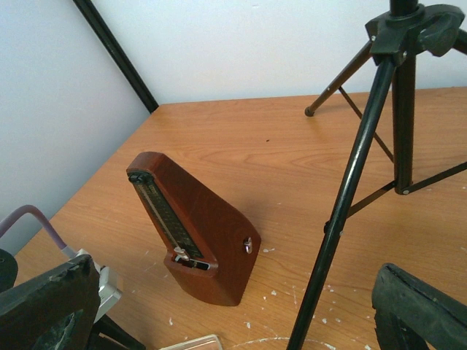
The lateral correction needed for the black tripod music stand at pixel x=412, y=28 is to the right.
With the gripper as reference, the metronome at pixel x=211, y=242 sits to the left.
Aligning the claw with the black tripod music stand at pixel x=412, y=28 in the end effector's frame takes 12.5 cm right and 7.1 cm up.
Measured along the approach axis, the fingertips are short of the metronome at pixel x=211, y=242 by 17.2 cm.
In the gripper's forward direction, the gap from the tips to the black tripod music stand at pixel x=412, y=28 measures 16.0 cm.
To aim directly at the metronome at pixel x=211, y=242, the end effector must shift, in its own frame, down.
